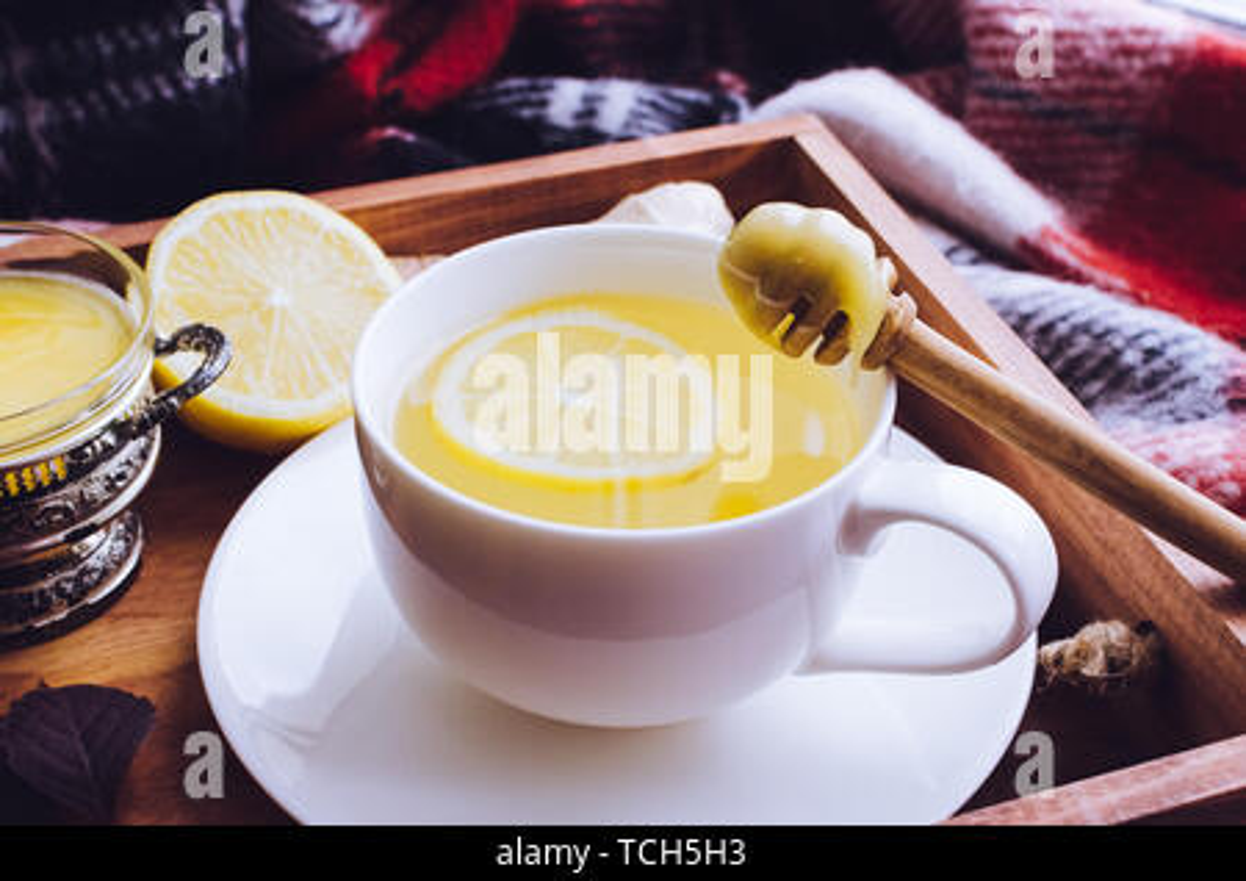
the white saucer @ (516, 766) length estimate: 14 cm
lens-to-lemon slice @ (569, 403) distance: 36 cm
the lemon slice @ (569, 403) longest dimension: 5 cm
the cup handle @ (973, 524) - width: 4 cm
